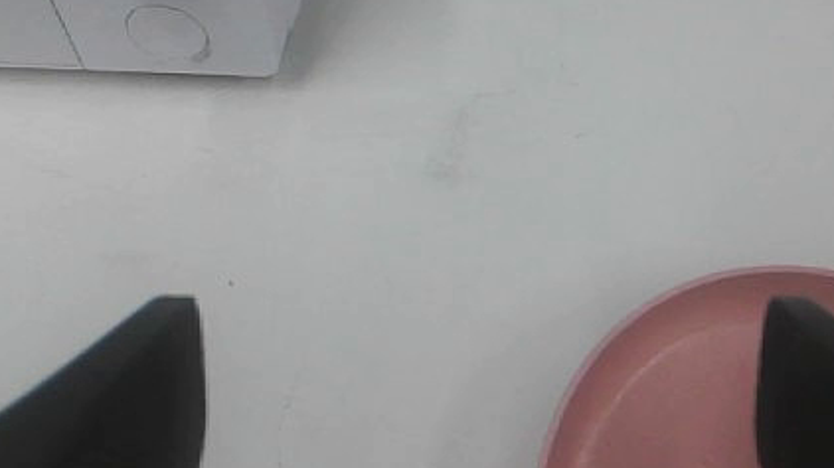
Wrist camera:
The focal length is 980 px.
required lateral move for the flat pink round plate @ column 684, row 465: right
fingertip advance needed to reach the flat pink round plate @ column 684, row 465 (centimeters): 19.1
